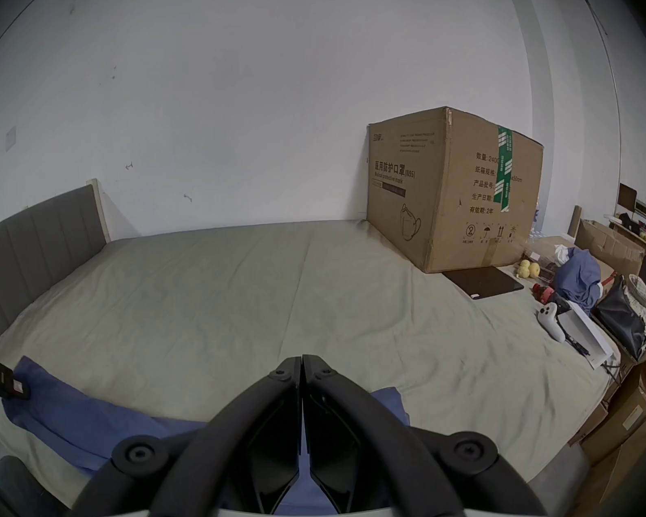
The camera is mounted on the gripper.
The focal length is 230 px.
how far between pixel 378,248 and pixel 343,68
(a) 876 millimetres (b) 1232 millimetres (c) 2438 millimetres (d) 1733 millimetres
a
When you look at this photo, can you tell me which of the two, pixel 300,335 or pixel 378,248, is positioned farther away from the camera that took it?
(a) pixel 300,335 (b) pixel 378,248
b
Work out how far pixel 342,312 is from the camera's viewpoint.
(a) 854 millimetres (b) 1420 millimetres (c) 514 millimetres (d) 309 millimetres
c
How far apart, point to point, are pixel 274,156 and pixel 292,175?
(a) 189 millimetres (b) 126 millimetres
b
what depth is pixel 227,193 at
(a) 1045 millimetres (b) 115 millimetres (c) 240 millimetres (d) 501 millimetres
a
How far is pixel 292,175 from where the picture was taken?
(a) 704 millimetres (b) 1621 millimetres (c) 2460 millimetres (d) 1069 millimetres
d
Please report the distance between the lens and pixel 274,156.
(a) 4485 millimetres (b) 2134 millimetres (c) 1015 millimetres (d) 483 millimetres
c
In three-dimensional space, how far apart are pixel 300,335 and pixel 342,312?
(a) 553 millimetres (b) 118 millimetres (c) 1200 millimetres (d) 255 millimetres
b
